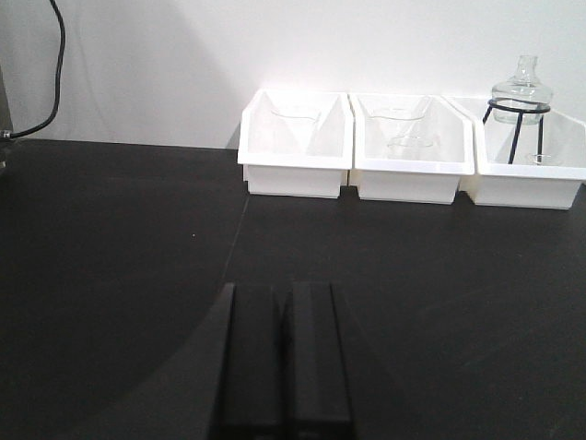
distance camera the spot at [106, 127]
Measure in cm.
about 82.8 centimeters

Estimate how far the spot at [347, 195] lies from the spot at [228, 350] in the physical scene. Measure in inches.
about 23.0 inches

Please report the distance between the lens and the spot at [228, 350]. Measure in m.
about 0.087 meters

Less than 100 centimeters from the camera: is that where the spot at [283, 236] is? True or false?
true

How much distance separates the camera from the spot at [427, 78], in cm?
about 77.4 centimeters

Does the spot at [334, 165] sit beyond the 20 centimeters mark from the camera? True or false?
true

